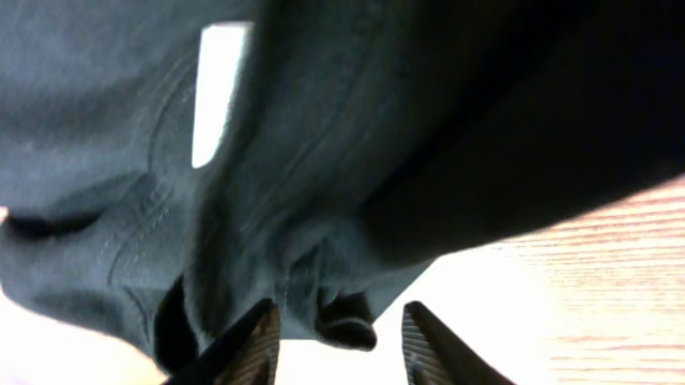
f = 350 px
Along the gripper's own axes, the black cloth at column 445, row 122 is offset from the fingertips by 0.034 m to the right, 0.045 m up and 0.040 m forward.
